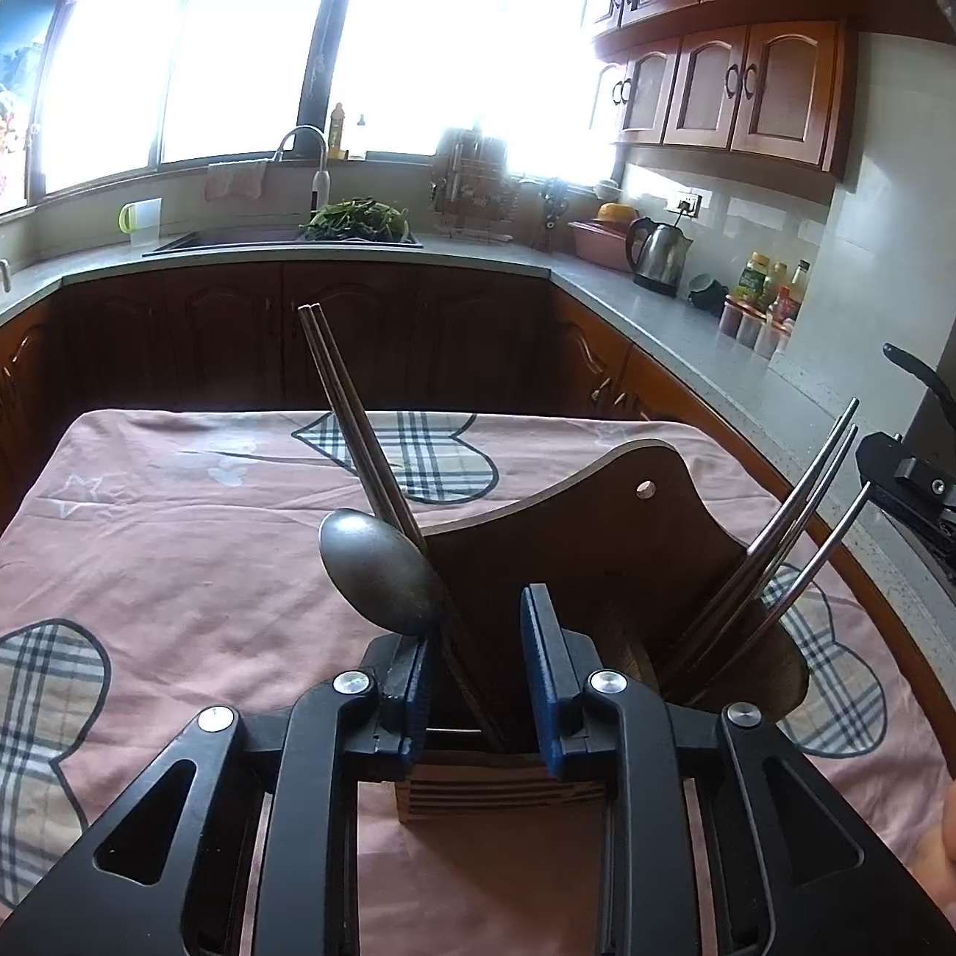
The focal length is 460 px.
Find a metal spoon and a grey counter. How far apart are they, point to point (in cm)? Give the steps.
Metal spoon: at (379, 573), depth ≈ 9.6 cm
Grey counter: at (756, 346), depth ≈ 87.7 cm
Gap in the image plane ≈ 75.2 cm
Depth gap = 87.7 − 9.6 = 78.1 cm
Distance = √(gap in the image plane² + depth gap²) = √(75.2² + 78.1²) = 108.4 cm
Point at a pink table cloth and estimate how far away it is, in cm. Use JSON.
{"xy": [204, 558], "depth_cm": 27.7}
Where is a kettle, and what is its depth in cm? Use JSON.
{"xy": [659, 254], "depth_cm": 117.2}
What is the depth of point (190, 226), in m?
1.210
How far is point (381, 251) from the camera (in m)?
1.018
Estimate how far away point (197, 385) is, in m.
1.109
